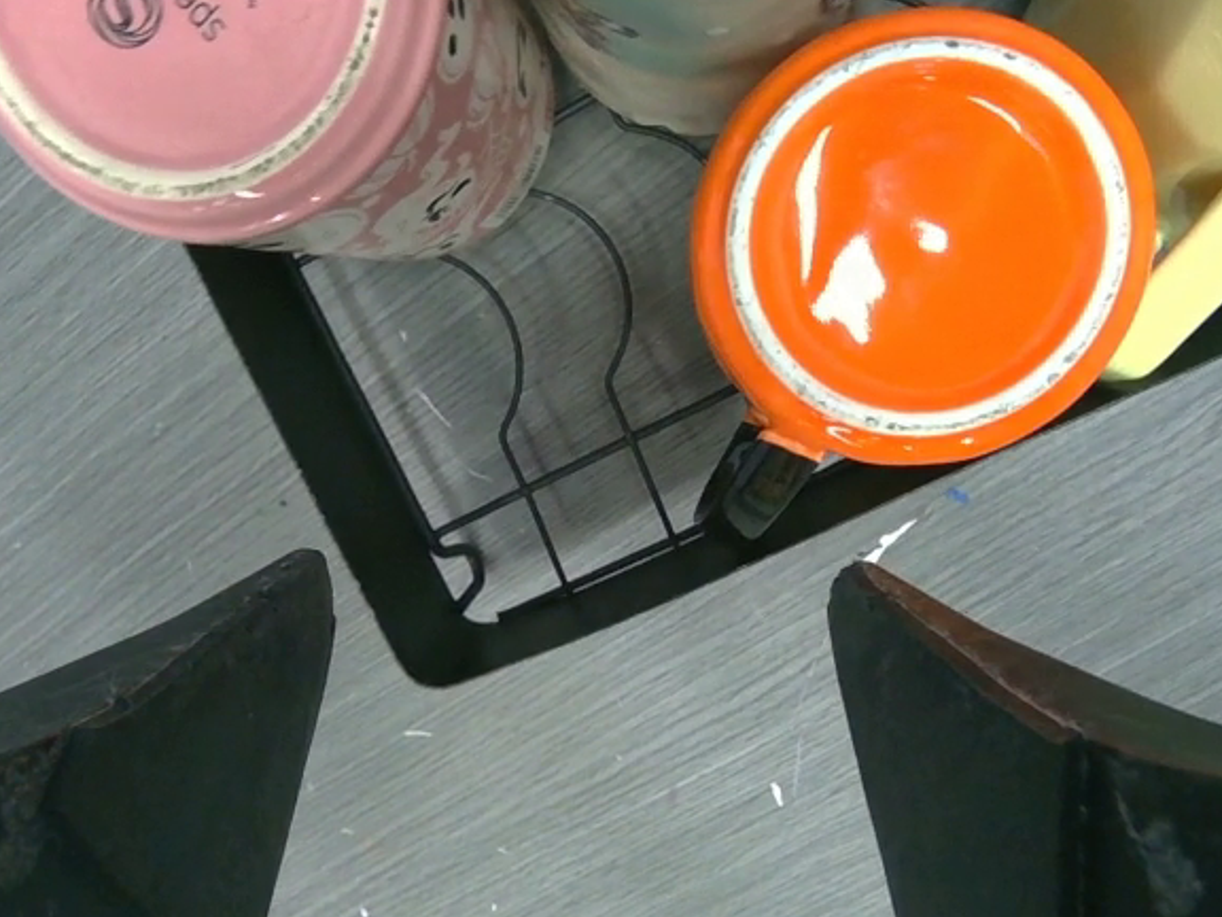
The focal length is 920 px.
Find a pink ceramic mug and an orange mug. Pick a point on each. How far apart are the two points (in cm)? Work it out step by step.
Pink ceramic mug: pixel (255, 98), depth ≈ 14.4 cm
Orange mug: pixel (923, 236), depth ≈ 16.3 cm
Difference across the image ≈ 11.3 cm
Depth difference = 16.3 - 14.4 = 1.9 cm
Distance = √(difference across the image² + depth difference²) = √(11.3² + 1.9²) = 11.5 cm
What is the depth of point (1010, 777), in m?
0.087
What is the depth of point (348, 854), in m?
0.332
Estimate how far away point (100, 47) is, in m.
0.147
